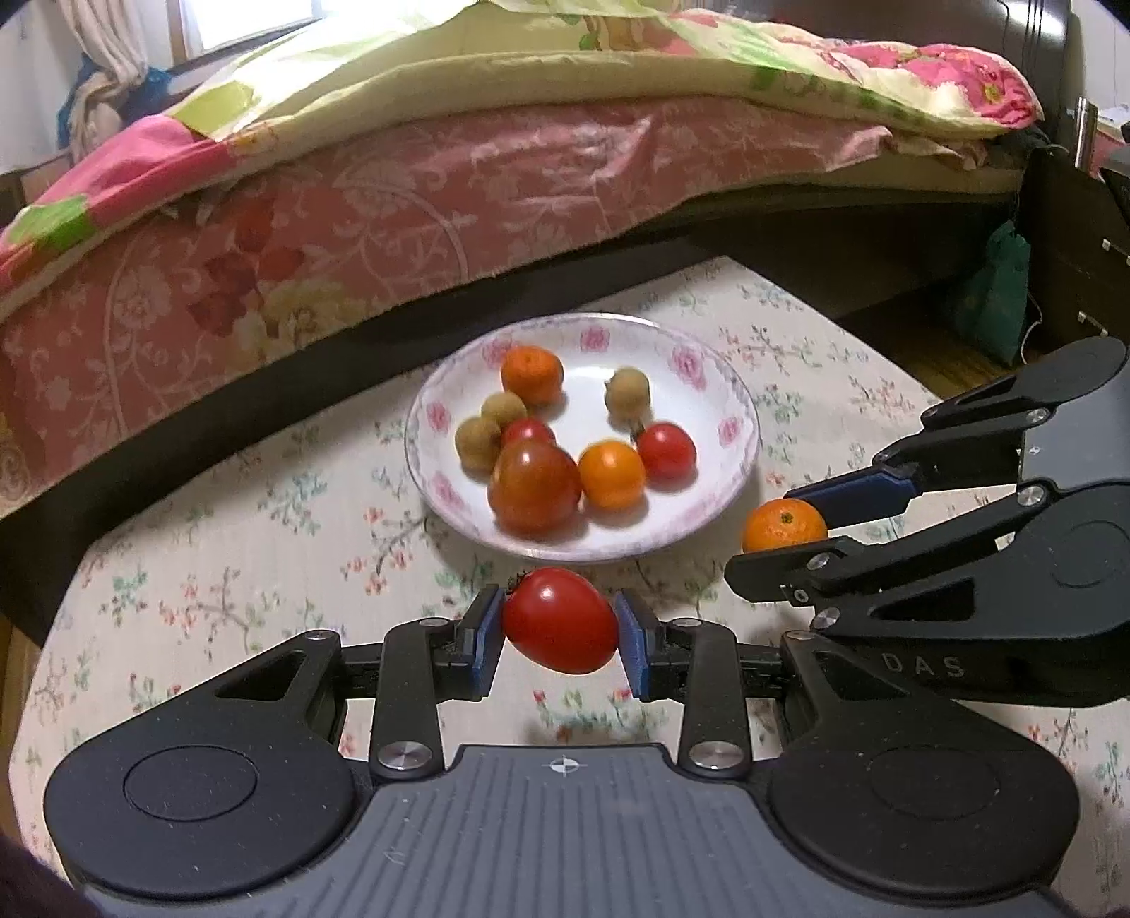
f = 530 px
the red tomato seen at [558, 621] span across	3.3 centimeters
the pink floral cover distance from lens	29.3 centimeters
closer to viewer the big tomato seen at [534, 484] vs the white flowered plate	the big tomato
